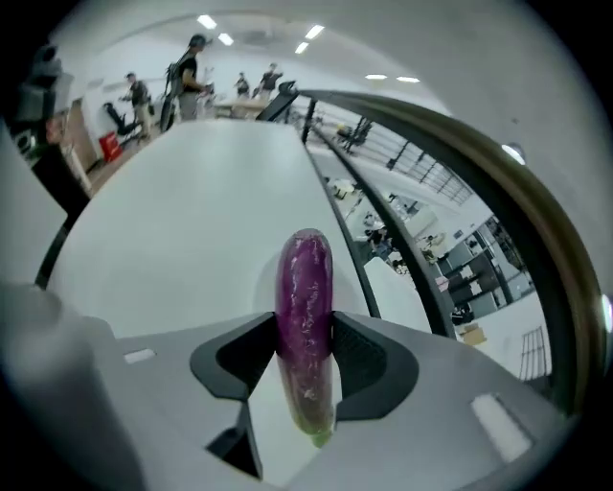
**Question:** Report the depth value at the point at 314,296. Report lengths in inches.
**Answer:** I'd estimate 3.5 in.

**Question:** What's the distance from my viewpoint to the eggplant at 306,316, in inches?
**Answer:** Around 3.5 in.

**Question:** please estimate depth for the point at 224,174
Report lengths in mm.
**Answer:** About 274 mm from the camera.

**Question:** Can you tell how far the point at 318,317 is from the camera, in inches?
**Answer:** Looks like 3.5 in.

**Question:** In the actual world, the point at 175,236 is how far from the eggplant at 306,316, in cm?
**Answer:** It comes to 20.9 cm.

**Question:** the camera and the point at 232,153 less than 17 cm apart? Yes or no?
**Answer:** no

